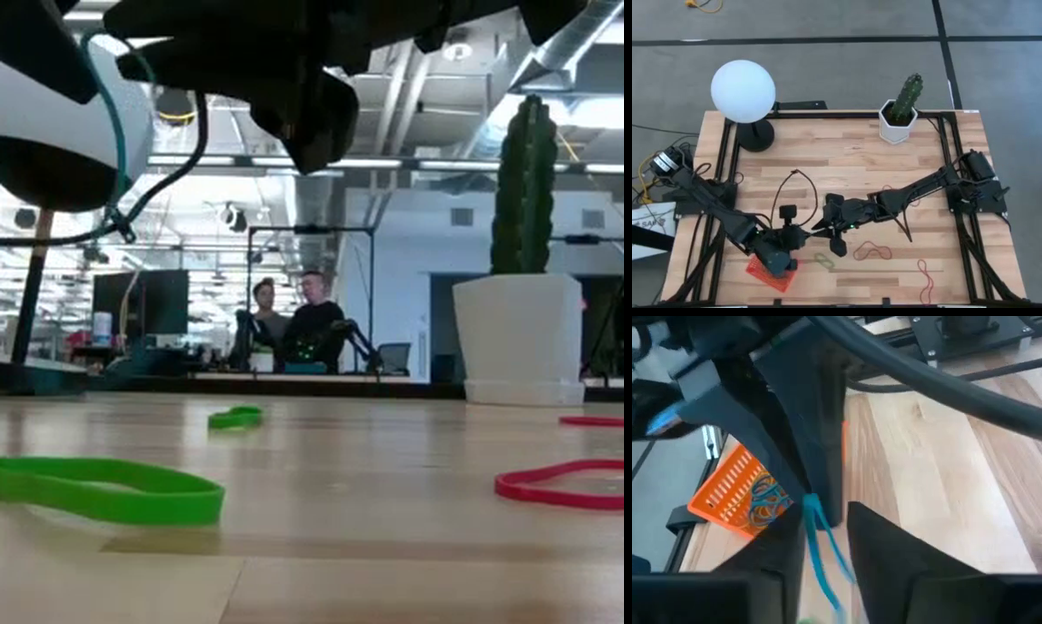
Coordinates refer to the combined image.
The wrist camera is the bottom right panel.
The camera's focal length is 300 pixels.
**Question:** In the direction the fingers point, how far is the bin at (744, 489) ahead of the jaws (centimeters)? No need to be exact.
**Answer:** about 21 centimeters

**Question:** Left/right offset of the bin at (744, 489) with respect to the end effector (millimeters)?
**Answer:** left 73 millimeters

